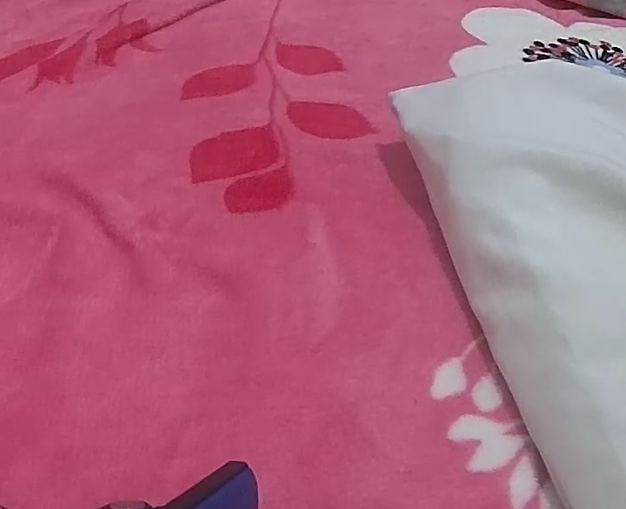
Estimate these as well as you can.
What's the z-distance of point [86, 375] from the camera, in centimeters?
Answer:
20.0 centimeters
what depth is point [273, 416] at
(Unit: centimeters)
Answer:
19.1 centimeters
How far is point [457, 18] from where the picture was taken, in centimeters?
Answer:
50.4 centimeters
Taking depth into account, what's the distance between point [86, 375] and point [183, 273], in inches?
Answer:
2.3 inches
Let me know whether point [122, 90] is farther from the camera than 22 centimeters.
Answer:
Yes
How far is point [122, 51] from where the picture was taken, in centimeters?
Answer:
41.4 centimeters
